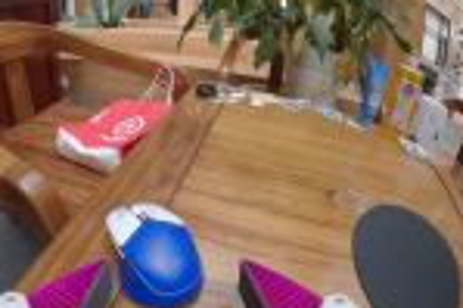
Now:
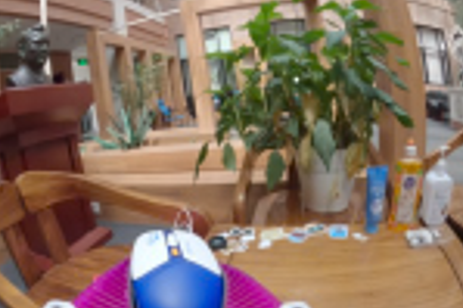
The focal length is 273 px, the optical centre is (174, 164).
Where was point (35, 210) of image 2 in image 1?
[5, 60]
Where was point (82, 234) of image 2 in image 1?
[47, 105]
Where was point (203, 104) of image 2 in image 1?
[187, 0]
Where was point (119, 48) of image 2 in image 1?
out of view
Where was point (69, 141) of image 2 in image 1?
[48, 7]
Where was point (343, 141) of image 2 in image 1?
[337, 46]
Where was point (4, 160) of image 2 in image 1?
out of view
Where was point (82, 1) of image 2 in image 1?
out of view
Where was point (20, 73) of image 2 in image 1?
out of view
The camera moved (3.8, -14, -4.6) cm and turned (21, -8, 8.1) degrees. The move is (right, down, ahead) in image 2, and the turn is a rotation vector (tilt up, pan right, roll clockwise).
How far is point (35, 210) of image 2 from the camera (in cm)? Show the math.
Match in image 1: (5, 60)
Lens distortion: too large to triangulate
Estimated depth ~ 87.7 cm
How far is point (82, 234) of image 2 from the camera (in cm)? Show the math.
Match in image 1: (47, 105)
Lens distortion: too large to triangulate
Estimated depth ~ 175.7 cm
